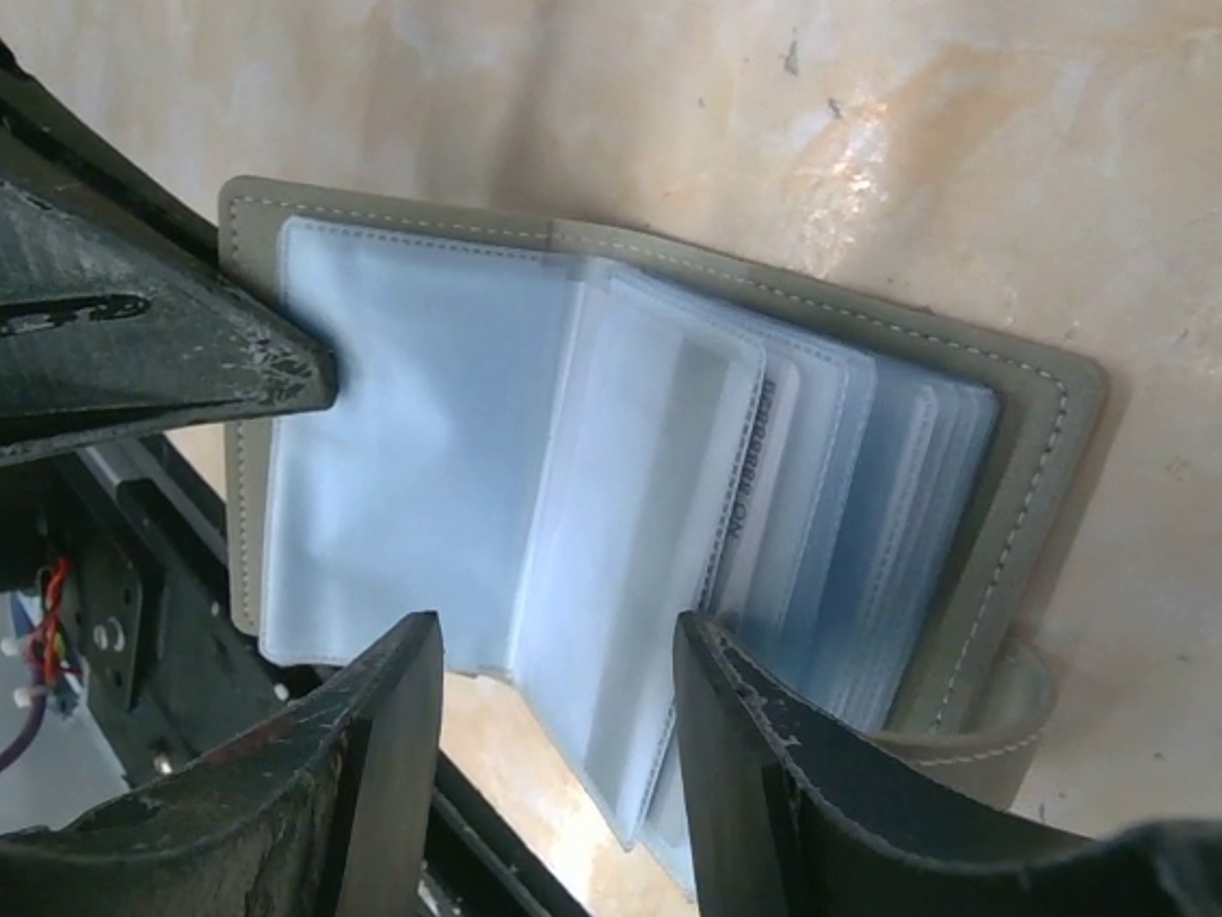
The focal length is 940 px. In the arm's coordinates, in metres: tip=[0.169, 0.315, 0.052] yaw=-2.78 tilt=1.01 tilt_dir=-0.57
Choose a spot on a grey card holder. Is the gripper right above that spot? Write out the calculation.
Grey card holder: pixel (974, 699)
Where the gripper would land: (622, 613)
Offset right in the picture ~ 0.054 m
Offset up in the picture ~ -0.008 m
Picture right, in the arm's axes = (cos(yaw), sin(yaw)) = (cos(-2.78), sin(-2.78)) = (-0.935, -0.354)
Picture up, in the arm's axes = (-sin(yaw), cos(yaw)) = (0.354, -0.935)
Move = offset right * picture right + offset up * picture up = 0.054 * (-0.935, -0.354) + (-0.008) * (0.354, -0.935) = (-0.053, -0.012) m
Target = tip + move = (0.169, 0.315) + (-0.053, -0.012) = (0.116, 0.303) m
Distance to move = sqrt((-0.053)**2 + (-0.012)**2) = 0.054 m
Lined up (within 0.02 m)? 0.054 >= 0.02, so no
